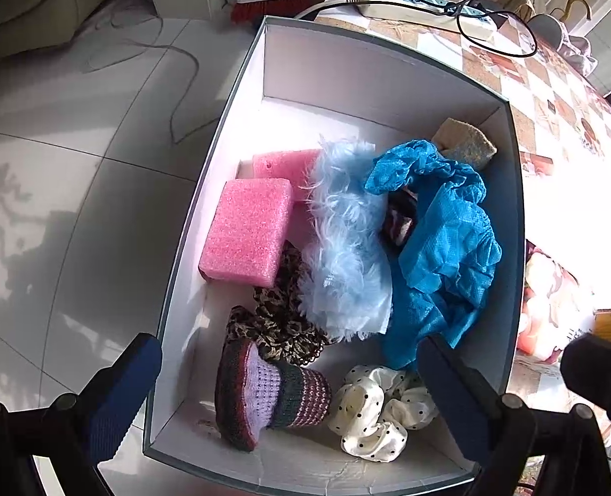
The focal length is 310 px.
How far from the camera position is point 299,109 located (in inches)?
10.38

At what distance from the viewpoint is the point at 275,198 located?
19.5cm

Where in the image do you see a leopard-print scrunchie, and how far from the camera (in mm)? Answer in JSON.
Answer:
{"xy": [281, 318], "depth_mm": 190}

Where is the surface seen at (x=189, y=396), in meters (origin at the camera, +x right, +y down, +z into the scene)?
(-0.090, 0.117, 0.206)

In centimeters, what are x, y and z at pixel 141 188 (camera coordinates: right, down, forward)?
(-47.3, -17.4, 78.4)

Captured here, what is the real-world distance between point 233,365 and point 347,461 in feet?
0.34

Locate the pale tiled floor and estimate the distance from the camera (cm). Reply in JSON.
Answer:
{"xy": [48, 189], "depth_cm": 74.7}

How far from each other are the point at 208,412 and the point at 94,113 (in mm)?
1074

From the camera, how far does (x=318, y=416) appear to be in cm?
17.2

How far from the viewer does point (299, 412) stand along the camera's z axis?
6.59 inches

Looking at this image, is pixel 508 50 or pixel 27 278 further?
pixel 27 278

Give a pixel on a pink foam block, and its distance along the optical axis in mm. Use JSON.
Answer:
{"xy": [247, 231], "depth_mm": 186}

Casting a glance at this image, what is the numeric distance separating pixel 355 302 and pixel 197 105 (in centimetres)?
90.4

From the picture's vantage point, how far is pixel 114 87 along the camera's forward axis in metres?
0.82

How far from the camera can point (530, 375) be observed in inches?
10.02

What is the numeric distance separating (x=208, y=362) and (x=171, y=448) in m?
0.09

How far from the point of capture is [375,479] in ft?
0.48

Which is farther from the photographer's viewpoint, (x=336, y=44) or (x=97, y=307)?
(x=97, y=307)

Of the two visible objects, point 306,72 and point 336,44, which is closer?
point 336,44

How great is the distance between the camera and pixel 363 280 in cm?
17.1

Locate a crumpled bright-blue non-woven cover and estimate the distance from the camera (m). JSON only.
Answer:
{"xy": [440, 248], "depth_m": 0.158}
